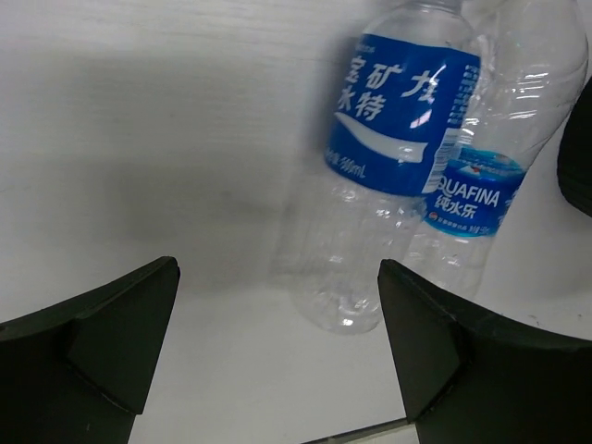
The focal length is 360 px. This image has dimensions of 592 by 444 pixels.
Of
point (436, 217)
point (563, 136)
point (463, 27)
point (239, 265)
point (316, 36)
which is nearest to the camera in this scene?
point (463, 27)

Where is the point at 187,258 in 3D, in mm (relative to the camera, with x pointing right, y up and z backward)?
(-65, -21, -234)

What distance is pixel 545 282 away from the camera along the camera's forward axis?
0.375 m

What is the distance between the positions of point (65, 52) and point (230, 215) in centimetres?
11.6

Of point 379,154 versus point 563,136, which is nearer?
point 379,154

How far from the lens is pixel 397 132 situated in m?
0.165

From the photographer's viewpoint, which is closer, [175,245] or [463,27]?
[463,27]

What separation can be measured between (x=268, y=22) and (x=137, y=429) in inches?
12.75

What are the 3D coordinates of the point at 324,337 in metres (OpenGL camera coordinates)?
(0.031, -0.097, -0.315)

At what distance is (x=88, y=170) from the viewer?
189 mm

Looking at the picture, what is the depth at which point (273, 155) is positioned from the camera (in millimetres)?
215

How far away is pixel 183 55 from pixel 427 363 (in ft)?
0.550

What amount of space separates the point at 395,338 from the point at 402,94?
103 mm

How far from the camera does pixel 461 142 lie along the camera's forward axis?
0.200 metres

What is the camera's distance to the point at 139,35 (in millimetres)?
165

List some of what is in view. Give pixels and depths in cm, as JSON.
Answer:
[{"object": "lighter label", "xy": [475, 197], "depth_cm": 20.2}, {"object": "dark blue label", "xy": [400, 119], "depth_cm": 16.3}]

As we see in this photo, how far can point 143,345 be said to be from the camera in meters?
0.117

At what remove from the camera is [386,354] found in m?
0.355
